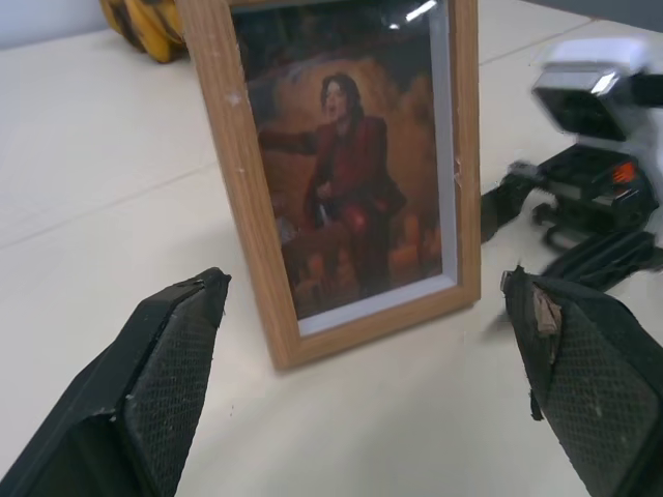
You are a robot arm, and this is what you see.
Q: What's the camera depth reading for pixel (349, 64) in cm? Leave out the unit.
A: 16.8
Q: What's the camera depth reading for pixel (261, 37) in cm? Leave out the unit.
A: 15.3
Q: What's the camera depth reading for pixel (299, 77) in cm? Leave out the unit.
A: 16.4
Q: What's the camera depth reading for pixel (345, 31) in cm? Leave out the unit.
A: 16.3
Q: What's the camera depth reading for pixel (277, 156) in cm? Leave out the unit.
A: 17.2
